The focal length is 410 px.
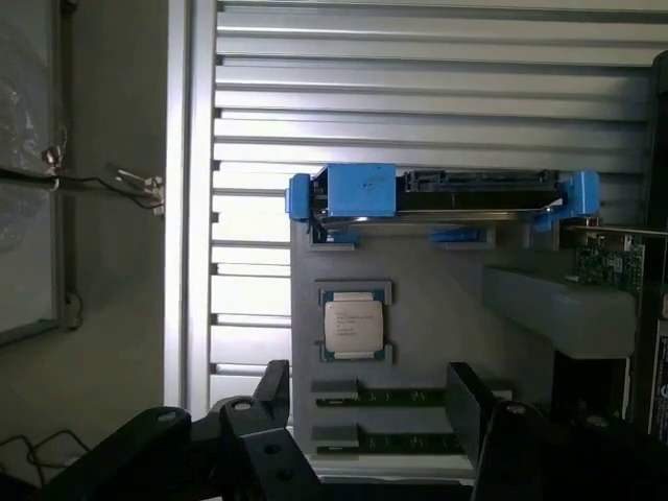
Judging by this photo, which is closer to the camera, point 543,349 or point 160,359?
point 543,349

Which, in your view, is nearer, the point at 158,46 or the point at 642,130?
the point at 642,130

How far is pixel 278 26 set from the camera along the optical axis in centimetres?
31.2

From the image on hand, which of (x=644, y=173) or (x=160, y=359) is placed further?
(x=160, y=359)

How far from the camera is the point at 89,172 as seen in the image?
1127mm

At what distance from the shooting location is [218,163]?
0.321 meters

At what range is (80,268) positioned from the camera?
115.7 centimetres

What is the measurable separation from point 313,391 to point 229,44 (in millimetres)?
270

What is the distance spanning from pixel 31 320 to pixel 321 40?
1.116 metres

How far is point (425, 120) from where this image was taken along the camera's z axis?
31.4 centimetres

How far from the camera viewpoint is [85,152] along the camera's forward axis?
1.122 m

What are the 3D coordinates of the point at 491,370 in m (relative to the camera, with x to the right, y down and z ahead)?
(0.121, 0.088, 0.312)

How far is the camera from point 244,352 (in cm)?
32.5

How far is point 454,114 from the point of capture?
313 millimetres

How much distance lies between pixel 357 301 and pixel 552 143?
0.630 feet

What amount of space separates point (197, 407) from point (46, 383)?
3.773 feet

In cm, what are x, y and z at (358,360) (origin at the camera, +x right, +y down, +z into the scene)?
(1.9, 7.8, 30.6)
